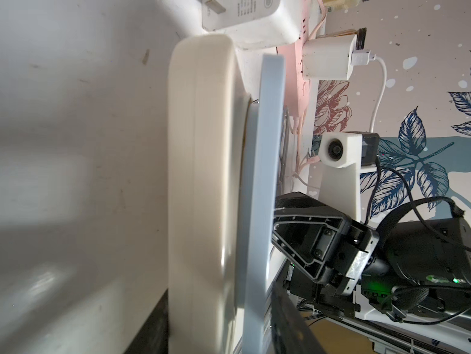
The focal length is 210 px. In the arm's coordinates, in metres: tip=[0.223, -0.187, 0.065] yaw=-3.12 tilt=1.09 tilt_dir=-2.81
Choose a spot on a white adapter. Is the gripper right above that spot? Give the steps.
White adapter: pixel (260, 23)
Spot straight below the gripper: (142, 262)
Gap right in the picture ≈ 0.064 m
Gap up in the picture ≈ 0.132 m
Picture right, in the arm's axes = (cos(yaw), sin(yaw)) = (cos(-3.12), sin(-3.12)) = (-1.000, -0.022)
Picture up, in the arm's axes = (-sin(yaw), cos(yaw)) = (0.022, -1.000)
Move = gap right × picture right + gap up × picture up = 0.064 × (-1.000, -0.022) + 0.132 × (0.022, -1.000) = (-0.061, -0.133) m
Target = tip + move = (0.223, -0.187) + (-0.061, -0.133) = (0.162, -0.320) m
Length of the move = √((-0.061)² + (-0.133)²) = 0.146 m
Lined up (within 0.02 m)? 0.146 ≥ 0.02, so no
